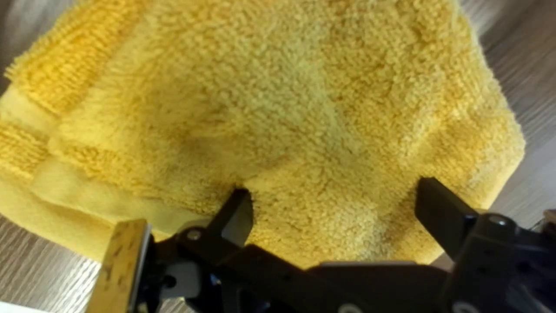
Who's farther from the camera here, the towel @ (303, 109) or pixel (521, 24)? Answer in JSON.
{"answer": "pixel (521, 24)"}
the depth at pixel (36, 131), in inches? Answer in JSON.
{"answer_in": 4.6}
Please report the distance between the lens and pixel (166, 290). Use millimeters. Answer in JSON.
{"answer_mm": 101}
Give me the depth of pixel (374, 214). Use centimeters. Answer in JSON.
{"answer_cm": 15.4}
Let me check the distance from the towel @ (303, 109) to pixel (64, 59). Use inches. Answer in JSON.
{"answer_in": 3.3}
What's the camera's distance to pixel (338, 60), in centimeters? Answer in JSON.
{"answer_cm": 12.1}
